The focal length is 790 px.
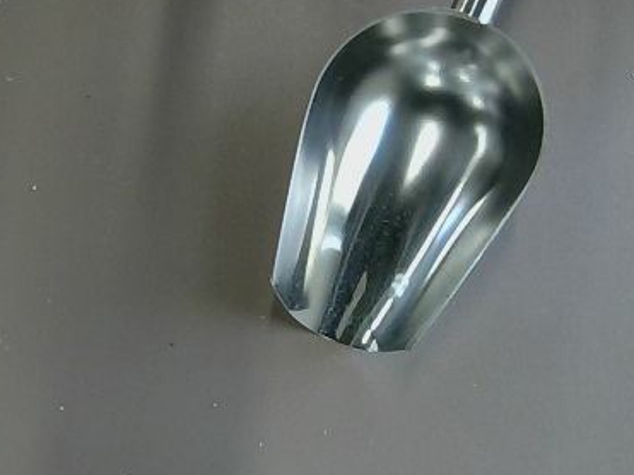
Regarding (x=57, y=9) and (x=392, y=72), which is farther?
(x=57, y=9)

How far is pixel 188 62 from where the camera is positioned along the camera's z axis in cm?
37.5

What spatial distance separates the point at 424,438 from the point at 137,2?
245mm

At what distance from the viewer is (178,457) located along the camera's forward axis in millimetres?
355

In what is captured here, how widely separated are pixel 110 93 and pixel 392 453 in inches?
8.37

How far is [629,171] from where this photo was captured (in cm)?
37.2

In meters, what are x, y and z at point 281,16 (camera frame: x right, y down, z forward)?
(-0.017, -0.106, 0.378)

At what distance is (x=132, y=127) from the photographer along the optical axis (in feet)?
1.217

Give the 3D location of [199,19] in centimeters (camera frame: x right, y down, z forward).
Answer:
(-5.7, -10.5, 37.7)

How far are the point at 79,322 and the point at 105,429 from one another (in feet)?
0.165

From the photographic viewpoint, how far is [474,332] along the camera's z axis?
1.191ft

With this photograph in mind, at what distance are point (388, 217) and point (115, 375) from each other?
0.470 feet

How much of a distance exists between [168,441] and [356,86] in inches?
7.09

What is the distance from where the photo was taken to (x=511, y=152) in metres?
0.348

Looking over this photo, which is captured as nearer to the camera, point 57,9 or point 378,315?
point 378,315

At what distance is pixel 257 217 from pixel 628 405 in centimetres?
18.7

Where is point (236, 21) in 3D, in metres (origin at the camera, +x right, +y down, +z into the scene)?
(-0.039, -0.104, 0.378)

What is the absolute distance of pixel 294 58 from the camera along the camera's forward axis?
376 millimetres

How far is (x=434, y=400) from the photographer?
1.179ft

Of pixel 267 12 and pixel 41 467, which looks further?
pixel 267 12

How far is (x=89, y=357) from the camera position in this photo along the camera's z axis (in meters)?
0.359
